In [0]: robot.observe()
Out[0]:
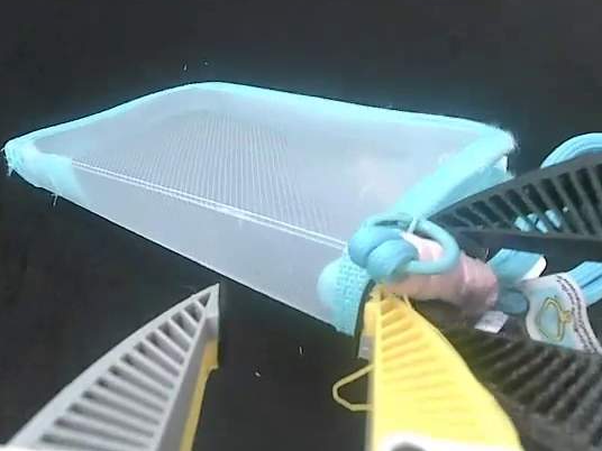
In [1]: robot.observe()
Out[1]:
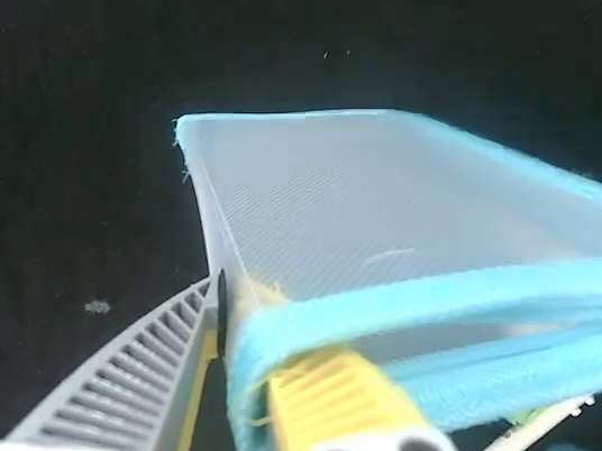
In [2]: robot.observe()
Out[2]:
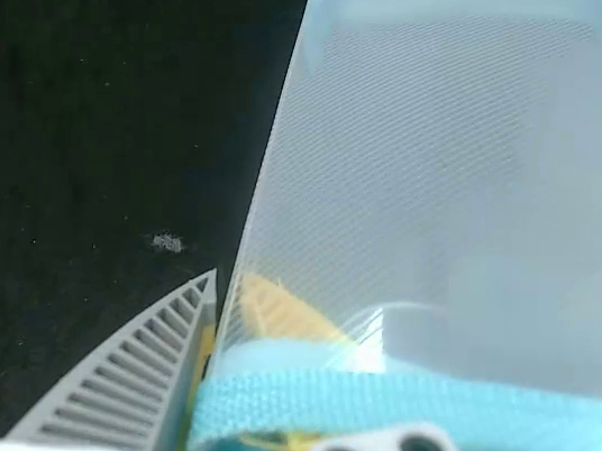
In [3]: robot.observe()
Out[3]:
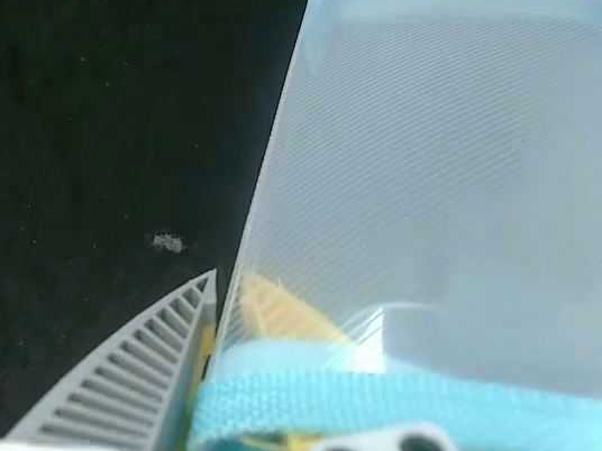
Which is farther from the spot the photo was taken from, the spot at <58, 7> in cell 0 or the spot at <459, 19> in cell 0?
spot at <459, 19> in cell 0
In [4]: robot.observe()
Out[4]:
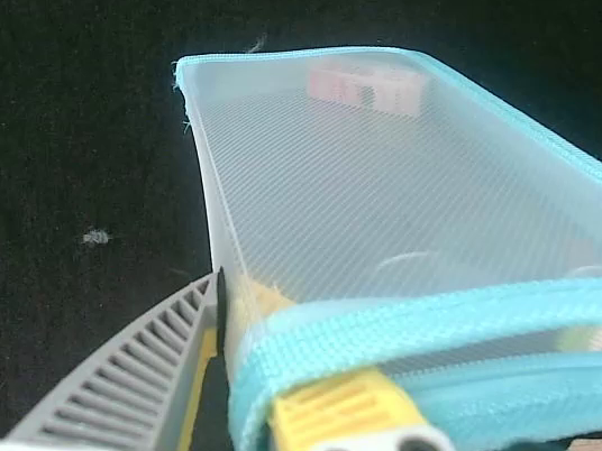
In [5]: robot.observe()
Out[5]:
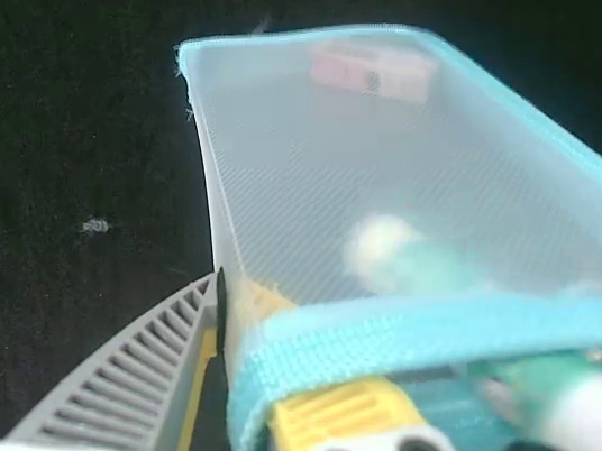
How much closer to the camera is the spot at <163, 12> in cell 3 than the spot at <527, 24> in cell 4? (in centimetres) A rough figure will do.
6
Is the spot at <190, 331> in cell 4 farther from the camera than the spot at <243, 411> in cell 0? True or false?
false
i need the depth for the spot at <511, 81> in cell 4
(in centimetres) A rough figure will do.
30
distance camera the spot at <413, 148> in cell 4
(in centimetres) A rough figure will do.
23
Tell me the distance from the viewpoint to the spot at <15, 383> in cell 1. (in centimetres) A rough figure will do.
28
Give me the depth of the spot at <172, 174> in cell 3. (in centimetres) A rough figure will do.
24
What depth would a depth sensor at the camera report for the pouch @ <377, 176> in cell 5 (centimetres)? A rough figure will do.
20
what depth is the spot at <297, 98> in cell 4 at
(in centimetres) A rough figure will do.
26
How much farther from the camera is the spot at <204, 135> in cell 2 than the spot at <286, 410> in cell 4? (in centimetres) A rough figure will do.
15
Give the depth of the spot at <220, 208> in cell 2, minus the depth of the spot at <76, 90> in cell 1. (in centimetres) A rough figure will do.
-6
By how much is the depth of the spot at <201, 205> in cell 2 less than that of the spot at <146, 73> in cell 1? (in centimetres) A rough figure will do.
7
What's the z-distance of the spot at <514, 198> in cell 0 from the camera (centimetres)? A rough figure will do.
13
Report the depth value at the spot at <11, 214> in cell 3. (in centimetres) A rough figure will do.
23
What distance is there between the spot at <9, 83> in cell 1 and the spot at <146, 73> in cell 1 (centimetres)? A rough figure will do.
8
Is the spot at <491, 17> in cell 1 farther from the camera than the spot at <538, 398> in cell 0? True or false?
true
